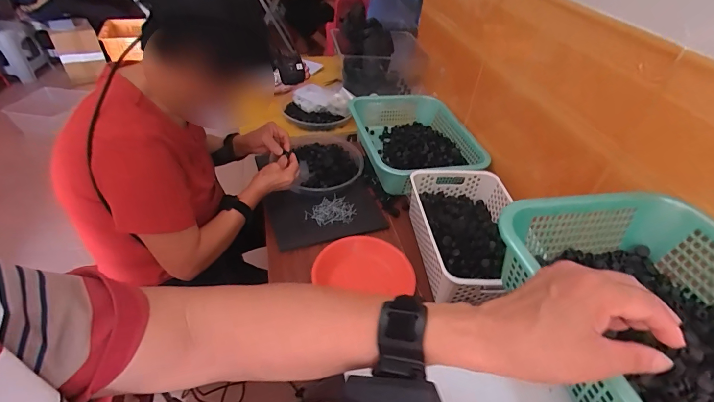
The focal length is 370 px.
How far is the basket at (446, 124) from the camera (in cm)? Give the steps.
Edges: (381, 186), (486, 151)
True size ~ 30.8 cm
Apparent size = sqrt((486 - 381)**2 + (186 - 151)**2) = 111 px
Depth = focal length * true size / apparent size = 370 * 30.8 / 111 = 102.7 cm
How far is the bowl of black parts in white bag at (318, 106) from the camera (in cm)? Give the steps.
Edges: (283, 111), (349, 111)
True size ~ 20.7 cm
Apparent size = 349 - 283 = 66 px
Depth = focal length * true size / apparent size = 370 * 20.7 / 66 = 116.0 cm
